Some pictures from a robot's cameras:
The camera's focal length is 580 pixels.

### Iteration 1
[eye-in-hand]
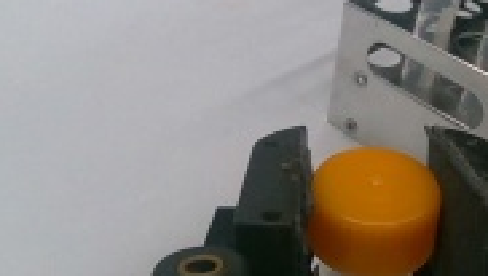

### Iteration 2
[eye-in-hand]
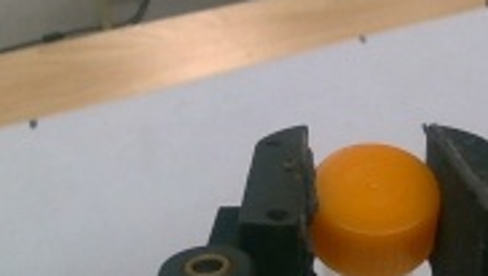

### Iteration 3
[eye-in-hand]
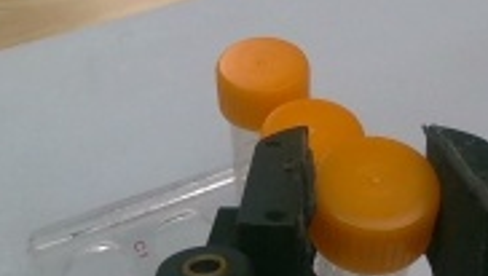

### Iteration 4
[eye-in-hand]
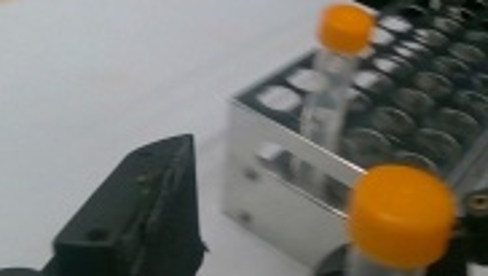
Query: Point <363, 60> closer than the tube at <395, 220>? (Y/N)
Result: N
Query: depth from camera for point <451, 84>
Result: Approx. 0.295 m
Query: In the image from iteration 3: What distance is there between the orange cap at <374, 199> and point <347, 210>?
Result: Approx. 0.005 m
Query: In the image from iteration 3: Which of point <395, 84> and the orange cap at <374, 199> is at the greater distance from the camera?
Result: Point <395, 84>
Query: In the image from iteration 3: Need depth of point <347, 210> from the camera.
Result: Approx. 0.087 m
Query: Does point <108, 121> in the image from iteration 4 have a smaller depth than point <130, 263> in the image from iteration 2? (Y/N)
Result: N
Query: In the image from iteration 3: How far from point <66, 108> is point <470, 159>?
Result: Approx. 0.254 m
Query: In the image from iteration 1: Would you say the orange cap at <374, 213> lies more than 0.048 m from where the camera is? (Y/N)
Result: Y
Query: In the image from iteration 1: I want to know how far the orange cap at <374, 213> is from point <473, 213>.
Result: Approx. 0.015 m
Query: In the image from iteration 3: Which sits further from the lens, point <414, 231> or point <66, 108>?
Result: Point <66, 108>
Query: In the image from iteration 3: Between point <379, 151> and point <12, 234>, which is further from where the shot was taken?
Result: Point <12, 234>
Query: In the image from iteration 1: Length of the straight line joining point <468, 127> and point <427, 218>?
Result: Approx. 0.181 m
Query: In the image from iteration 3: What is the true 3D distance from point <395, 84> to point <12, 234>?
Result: Approx. 0.198 m
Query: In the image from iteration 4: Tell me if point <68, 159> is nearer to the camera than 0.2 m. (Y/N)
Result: N
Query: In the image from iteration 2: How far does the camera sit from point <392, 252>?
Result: Approx. 0.087 m
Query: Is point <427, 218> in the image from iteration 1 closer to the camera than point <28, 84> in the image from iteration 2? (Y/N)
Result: Y
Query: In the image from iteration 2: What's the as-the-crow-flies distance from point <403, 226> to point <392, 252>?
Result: Approx. 0.005 m
